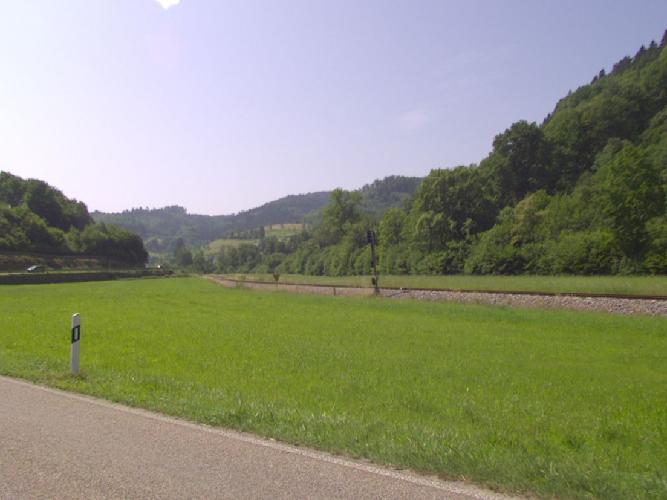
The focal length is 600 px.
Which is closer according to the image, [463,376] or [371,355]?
[463,376]

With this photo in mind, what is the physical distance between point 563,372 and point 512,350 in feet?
10.6

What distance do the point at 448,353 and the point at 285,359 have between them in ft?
12.3

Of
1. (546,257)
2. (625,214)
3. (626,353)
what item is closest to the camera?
(626,353)

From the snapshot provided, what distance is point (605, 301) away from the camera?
27564 millimetres

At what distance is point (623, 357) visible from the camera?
13021 millimetres

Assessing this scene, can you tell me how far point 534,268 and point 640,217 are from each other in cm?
1551

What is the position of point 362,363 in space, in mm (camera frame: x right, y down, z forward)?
(605, 2330, 12687)

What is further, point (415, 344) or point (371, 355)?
point (415, 344)

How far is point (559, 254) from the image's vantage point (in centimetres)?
7223

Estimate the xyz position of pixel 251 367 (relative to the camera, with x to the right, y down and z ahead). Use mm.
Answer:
(-1757, 2460, 12777)

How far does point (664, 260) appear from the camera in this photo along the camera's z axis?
61000mm

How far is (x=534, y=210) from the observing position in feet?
260

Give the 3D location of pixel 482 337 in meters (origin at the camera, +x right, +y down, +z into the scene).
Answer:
(4.16, 2.39, 16.95)

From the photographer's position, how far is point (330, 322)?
927 inches

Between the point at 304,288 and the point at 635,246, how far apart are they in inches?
1405

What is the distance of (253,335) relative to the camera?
1867cm

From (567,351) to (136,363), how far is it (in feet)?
33.2

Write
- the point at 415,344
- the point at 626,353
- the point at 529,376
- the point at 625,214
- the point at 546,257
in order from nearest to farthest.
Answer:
the point at 529,376, the point at 626,353, the point at 415,344, the point at 625,214, the point at 546,257

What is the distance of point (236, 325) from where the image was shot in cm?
2243

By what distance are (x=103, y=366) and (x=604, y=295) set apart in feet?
82.8

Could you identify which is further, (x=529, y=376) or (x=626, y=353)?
(x=626, y=353)

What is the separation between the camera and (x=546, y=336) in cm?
1701
